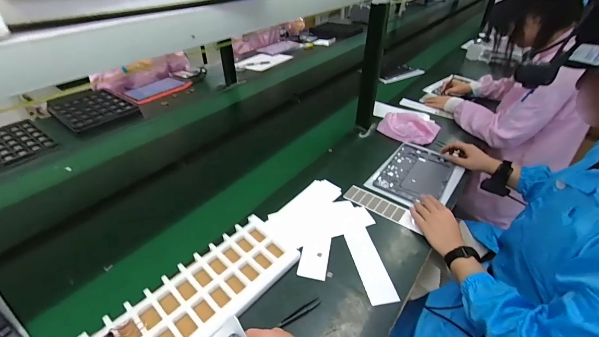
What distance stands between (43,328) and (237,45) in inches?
71.59

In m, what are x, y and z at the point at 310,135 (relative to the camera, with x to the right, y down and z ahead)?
(0.036, -0.110, 1.014)

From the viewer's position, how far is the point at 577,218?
1.450ft

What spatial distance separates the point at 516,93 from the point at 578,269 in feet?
2.19

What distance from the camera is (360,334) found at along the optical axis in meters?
0.52

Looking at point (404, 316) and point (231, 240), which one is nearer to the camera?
point (231, 240)

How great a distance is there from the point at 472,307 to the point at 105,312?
64.9cm

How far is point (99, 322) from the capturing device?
0.50 m

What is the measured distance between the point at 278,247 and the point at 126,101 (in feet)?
2.99

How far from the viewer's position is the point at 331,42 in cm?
181.1

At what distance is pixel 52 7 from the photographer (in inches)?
12.98

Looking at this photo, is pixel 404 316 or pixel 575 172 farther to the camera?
pixel 404 316

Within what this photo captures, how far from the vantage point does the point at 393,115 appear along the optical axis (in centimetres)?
108.8

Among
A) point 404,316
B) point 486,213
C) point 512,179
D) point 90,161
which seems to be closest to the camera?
point 404,316

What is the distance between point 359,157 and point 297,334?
1.789 ft

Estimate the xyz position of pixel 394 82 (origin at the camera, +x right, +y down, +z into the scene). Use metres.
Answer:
(0.426, -0.386, 1.345)

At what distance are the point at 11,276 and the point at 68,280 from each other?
11.0 cm

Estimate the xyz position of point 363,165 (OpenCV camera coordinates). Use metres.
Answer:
(0.190, -0.009, 0.893)

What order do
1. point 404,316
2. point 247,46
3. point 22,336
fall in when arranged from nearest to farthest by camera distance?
point 22,336 → point 404,316 → point 247,46

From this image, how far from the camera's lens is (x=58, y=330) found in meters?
0.51

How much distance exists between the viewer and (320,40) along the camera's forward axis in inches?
73.96

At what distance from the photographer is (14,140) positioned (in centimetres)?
99.3

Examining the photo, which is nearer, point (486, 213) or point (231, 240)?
point (231, 240)
